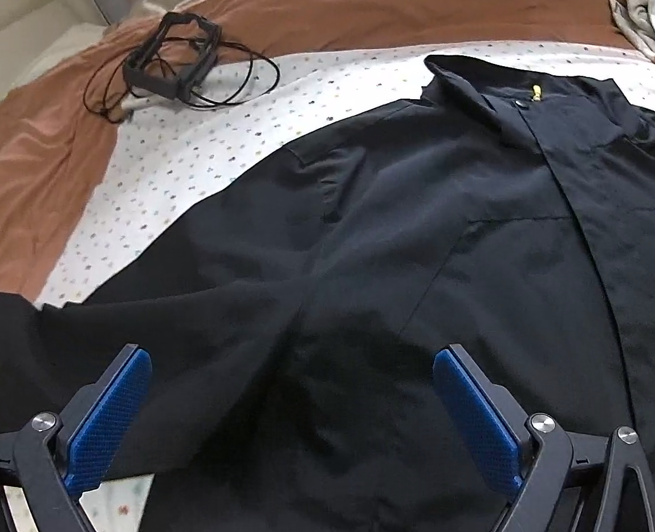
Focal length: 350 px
**Question:** Where along the depth axis is pixel (537, 95), counting from the camera? Report lengths in centimeters. Leave out the unit.
**Answer:** 26.6

**Question:** Estimate the distance that separates pixel (52, 68) and pixel (537, 95). Report lengths in centimeters. Leave out the unit.
**Answer:** 83.0

**Question:** I'd like the distance from the camera to pixel (484, 130). Report lengths in centimeters. Leave out the unit.
**Answer:** 24.7

